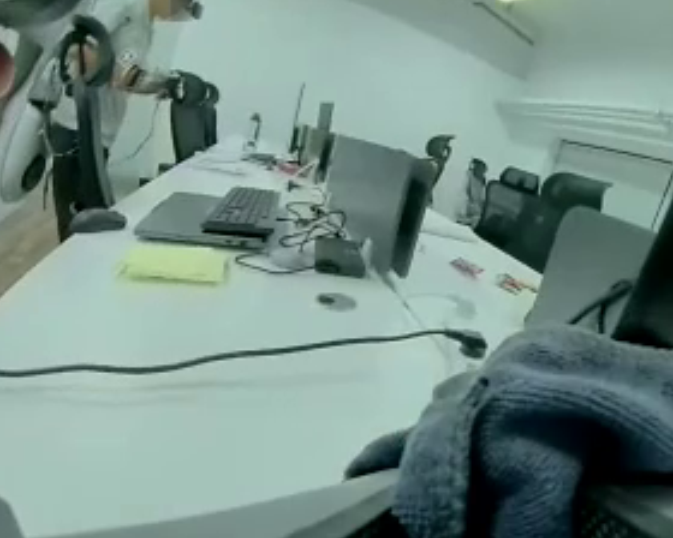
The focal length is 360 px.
Query: depth from camera for the spot at (356, 90)
(in m)
Result: around 4.15 m
Query: How far from the camera would you say the spot at (390, 289) is, in m?
Result: around 0.71 m
Query: Which of the spot at (330, 114) and the spot at (546, 82) is at the greater distance from the camera?
Result: the spot at (546, 82)
Query: Using depth, how far is the spot at (267, 18) from the spot at (356, 90), in m?
Result: around 1.25 m
Query: Can you tell me whether the spot at (267, 18) or the spot at (267, 303) is closer to the camera?
Result: the spot at (267, 303)
Query: depth of the spot at (205, 380)
(in m)
Result: around 0.39 m
